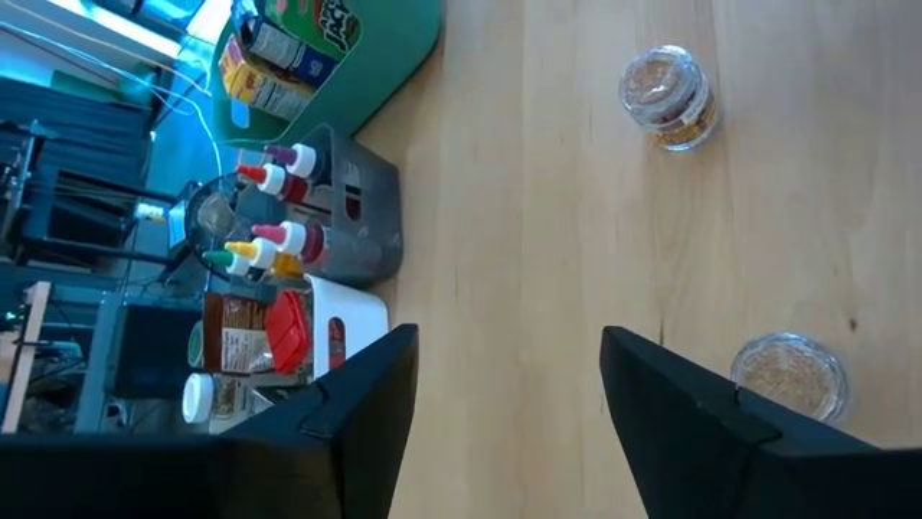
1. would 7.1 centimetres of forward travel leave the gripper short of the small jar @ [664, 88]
Yes.
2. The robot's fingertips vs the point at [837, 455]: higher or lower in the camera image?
Higher.
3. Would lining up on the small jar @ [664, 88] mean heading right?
Yes.
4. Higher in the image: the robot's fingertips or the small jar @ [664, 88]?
The small jar @ [664, 88].
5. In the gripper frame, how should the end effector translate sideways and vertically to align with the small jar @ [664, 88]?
Right: 9.1 centimetres / up: 5.9 centimetres.
